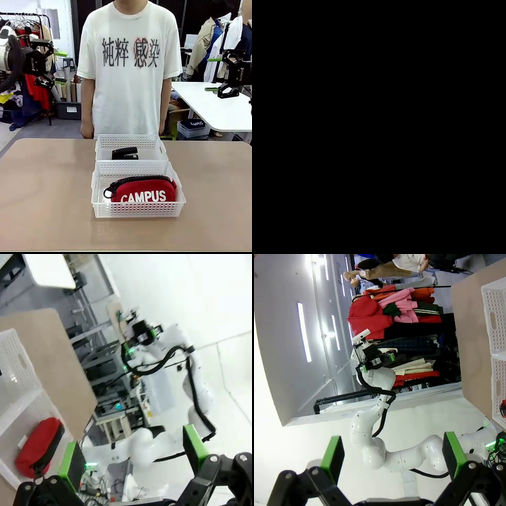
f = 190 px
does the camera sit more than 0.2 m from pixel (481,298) yes
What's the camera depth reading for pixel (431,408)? about 1.99 m
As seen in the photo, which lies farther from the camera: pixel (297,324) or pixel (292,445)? pixel (297,324)
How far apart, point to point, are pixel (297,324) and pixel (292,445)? about 1.88 m
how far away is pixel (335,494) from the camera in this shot about 0.08 m
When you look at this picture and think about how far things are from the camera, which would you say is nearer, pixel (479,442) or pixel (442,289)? pixel (479,442)
